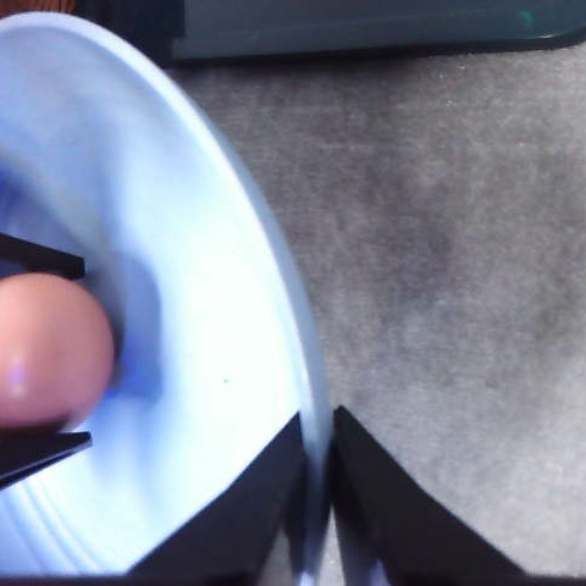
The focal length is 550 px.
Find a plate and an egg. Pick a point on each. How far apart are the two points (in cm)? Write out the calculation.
Plate: pixel (61, 143), depth ≈ 16.6 cm
Egg: pixel (29, 347), depth ≈ 14.9 cm
Offset in the image plane ≈ 5.9 cm
Depth offset = 16.6 - 14.9 = 1.7 cm
Straight-line distance = √(offset in the image plane² + depth offset²) = √(5.9² + 1.7²) = 6.1 cm
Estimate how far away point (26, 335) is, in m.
0.150
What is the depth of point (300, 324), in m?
0.097
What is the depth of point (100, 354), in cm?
16.6
